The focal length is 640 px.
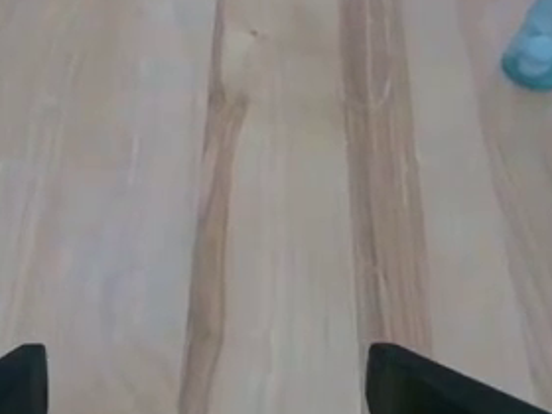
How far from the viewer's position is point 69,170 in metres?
0.20

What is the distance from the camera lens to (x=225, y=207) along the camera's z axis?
0.20m

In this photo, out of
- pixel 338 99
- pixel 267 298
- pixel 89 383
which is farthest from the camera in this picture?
pixel 338 99

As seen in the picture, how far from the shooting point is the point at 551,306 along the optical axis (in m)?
0.20

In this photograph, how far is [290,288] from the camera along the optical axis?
0.610 feet

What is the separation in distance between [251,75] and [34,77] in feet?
0.25

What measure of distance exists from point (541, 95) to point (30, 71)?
181 mm

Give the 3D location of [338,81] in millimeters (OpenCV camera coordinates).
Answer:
(21, -44, 239)

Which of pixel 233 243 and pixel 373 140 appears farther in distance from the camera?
pixel 373 140

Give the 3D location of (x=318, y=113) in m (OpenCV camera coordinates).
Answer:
(0.013, -0.032, 0.228)

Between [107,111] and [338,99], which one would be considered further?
[338,99]

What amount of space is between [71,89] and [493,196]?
0.14 m

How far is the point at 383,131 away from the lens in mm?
228

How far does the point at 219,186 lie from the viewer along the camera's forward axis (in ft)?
0.67

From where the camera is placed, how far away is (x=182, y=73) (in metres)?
0.23

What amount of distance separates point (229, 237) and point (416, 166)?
69mm

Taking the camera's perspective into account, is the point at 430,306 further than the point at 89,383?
Yes

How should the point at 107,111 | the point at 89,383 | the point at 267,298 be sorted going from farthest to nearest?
the point at 107,111 > the point at 267,298 > the point at 89,383

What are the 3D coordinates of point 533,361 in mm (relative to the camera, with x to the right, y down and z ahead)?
(69, 43, 187)

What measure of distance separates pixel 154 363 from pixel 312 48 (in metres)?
0.14

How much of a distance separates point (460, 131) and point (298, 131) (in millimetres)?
55

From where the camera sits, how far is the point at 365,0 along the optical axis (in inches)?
10.56

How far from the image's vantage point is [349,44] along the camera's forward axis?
25.2 cm
